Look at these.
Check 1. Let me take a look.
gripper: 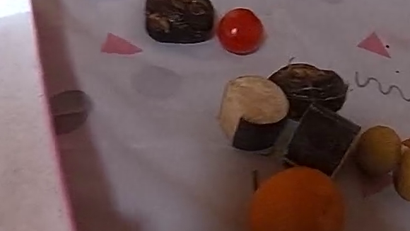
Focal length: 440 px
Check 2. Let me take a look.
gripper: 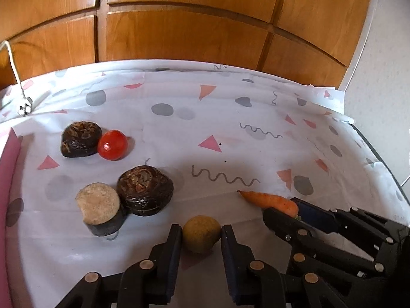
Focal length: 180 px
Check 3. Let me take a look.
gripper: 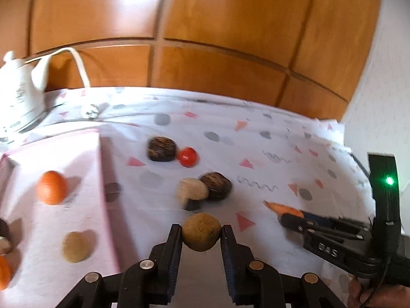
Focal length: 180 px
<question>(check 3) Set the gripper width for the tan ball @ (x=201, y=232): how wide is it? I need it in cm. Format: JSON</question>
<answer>{"result_cm": 2.6}</answer>
